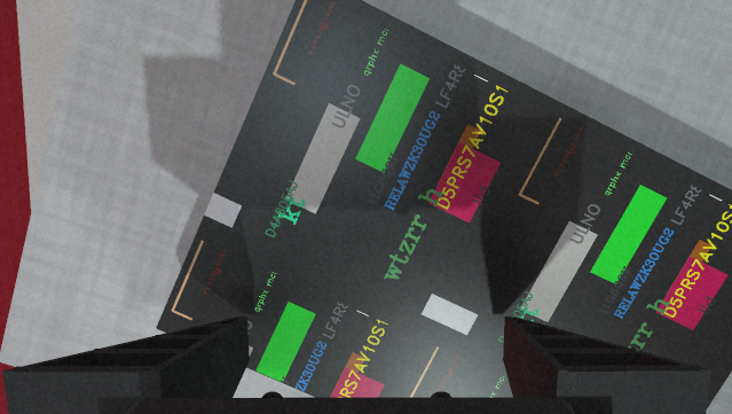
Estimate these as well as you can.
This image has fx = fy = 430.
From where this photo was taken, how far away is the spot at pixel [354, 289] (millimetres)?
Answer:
156 mm
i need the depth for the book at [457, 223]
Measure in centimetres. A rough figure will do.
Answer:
15 cm
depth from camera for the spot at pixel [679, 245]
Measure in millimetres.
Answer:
141 mm
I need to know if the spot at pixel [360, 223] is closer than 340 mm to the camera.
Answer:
yes
